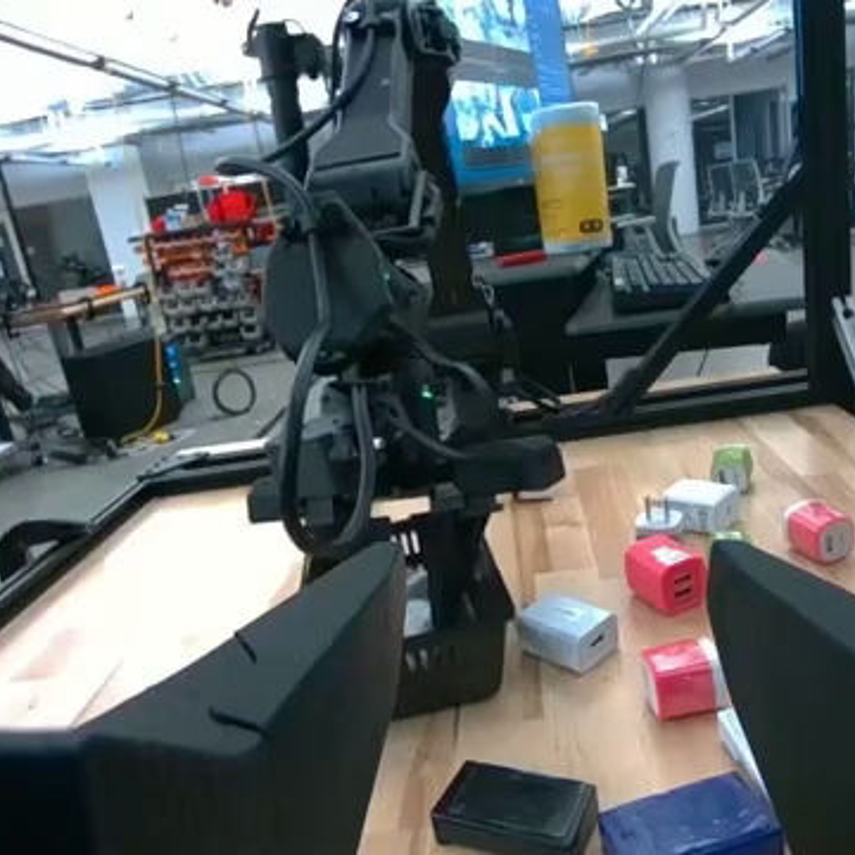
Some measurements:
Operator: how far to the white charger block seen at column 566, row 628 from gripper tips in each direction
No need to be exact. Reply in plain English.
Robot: Shift 0.03 meters right, 0.19 meters down and 0.26 meters forward.
